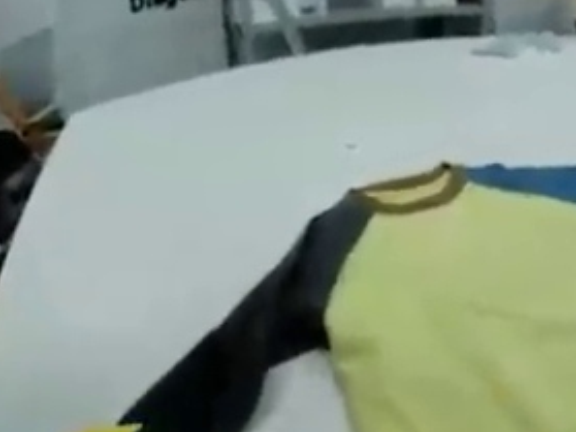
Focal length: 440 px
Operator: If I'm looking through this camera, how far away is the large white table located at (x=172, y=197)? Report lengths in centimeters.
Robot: Close to 52 centimeters.
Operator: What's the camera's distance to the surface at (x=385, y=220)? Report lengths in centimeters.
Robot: The surface at (x=385, y=220) sits about 41 centimeters away.
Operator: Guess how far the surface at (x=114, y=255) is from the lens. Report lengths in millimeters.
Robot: About 439 millimeters.
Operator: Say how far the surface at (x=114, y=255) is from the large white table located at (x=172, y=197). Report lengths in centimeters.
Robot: ~11 centimeters
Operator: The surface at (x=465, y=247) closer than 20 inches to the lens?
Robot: Yes.
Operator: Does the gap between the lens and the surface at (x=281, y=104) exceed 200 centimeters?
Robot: No.
